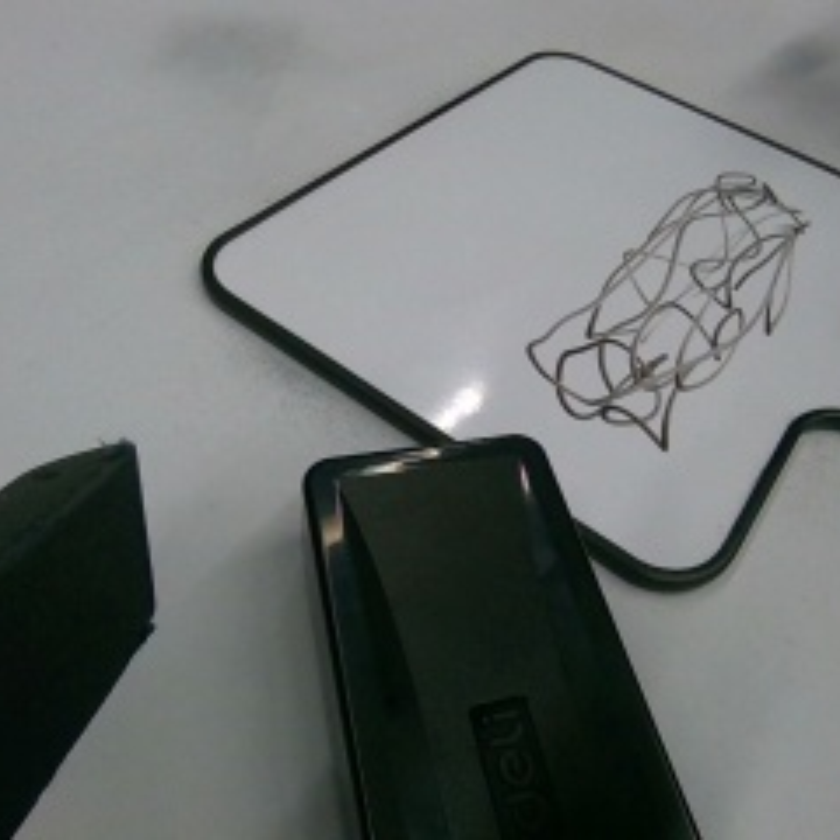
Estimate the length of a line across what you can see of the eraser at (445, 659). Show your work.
Actual size ~ 4.9 cm
Endpoints: (333, 678), (617, 632)
Size in pixels = sqrt((617 - 333)**2 + (678 - 632)**2) = 288 px
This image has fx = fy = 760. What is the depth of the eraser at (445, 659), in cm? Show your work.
Distance from the camera = focal length * actual size / size in pixels = 760 * 4.9 / 288 = 12.9 cm
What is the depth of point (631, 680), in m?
0.127
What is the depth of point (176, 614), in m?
0.154
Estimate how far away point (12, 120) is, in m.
0.252
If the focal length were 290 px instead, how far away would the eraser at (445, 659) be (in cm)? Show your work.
Distance from the camera = focal length * actual size / size in pixels = 290 * 4.9 / 288 = 4.9 cm
